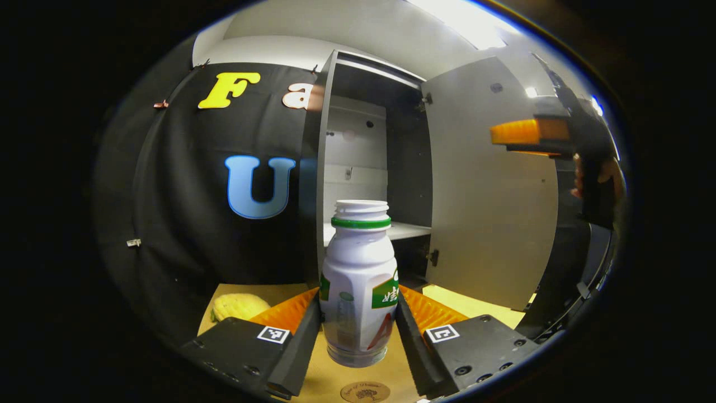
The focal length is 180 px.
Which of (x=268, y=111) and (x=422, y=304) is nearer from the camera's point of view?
(x=422, y=304)

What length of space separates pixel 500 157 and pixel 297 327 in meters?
0.482

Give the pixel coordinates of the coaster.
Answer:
[364, 391]

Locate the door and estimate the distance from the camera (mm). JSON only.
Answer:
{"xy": [492, 184], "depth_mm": 331}

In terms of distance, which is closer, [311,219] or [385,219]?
[385,219]

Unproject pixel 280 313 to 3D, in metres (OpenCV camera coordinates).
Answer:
(-0.049, 0.081, 0.089)

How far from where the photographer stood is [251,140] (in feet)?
2.104

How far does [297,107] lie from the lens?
751 mm

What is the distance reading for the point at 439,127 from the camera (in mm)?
460

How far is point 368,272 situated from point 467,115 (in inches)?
20.11

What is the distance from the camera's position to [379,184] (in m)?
0.735

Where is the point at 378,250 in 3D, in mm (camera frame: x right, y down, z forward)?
(13, 30, 99)

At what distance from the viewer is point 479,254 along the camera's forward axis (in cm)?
35.7

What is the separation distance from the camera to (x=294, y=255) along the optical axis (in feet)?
2.426

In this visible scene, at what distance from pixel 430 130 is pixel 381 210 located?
0.532 meters

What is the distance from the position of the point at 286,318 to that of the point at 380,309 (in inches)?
2.37

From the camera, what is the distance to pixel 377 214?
0.331 feet

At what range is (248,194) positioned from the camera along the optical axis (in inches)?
25.35

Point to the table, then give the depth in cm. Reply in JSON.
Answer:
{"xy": [476, 305], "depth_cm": 45.2}

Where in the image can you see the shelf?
[400, 229]

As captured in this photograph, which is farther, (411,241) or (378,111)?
(378,111)

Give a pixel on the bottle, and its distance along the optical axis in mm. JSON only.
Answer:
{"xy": [358, 280], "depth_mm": 92}
